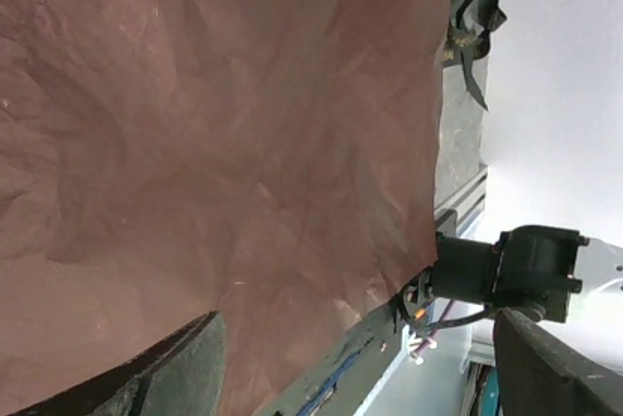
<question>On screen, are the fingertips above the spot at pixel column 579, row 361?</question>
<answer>Yes.</answer>
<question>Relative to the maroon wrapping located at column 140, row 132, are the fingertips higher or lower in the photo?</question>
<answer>In the photo, the fingertips appear lower than the maroon wrapping located at column 140, row 132.</answer>
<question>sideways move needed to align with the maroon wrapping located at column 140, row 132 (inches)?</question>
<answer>Roughly 3.1 in to the left.</answer>
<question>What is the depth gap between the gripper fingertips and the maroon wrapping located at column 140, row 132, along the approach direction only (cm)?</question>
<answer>Something like 8.5 cm.</answer>
